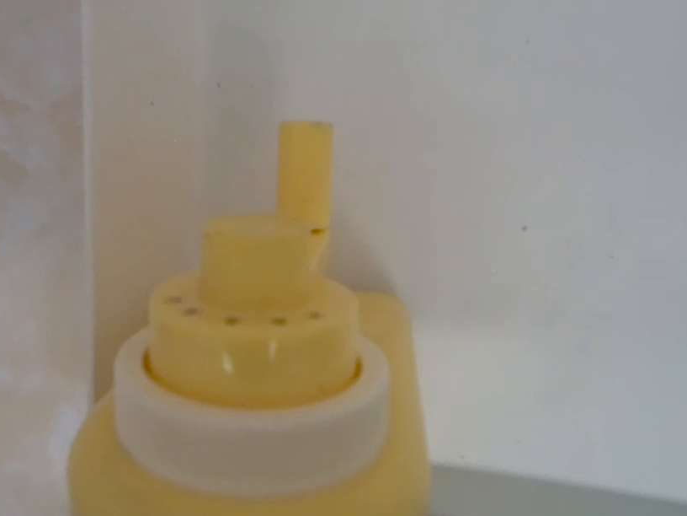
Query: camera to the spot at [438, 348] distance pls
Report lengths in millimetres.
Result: 137
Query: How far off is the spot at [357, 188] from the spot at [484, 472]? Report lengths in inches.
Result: 2.8
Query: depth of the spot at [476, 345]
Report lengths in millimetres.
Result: 136
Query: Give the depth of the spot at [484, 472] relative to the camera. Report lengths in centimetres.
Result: 14.3
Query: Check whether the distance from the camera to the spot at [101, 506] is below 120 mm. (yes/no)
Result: Yes.
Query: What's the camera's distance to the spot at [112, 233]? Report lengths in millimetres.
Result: 137
